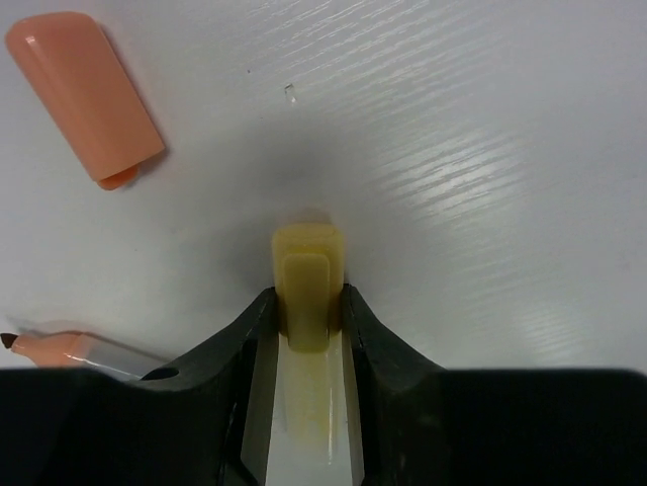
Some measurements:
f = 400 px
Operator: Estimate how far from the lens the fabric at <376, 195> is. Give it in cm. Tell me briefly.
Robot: I don't see any fabric in this image.
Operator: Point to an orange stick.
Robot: <86, 96>
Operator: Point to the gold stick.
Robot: <308, 263>
